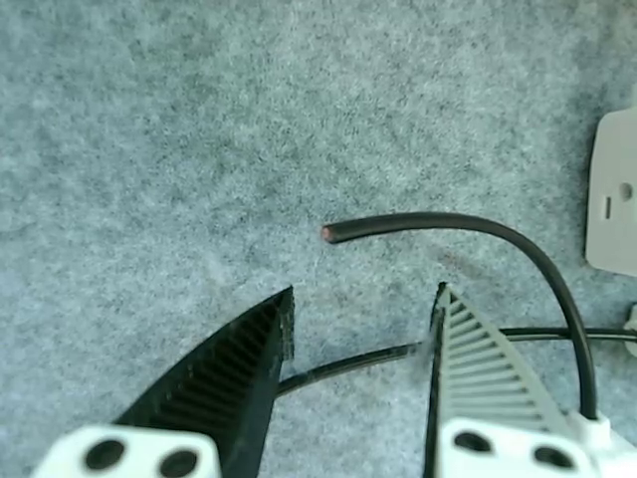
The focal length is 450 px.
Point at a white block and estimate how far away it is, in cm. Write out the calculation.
Position in the image: (613, 194)
Endpoints: (611, 113), (611, 271)
Size in the image = 271 - 113 = 158 px
Real size ≈ 4.8 cm
Depth = focal length · real size / size in the image = 450 · 4.8 / 158 = 13.7 cm
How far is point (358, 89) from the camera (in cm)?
13.3
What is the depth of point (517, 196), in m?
0.143
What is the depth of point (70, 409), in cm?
13.5
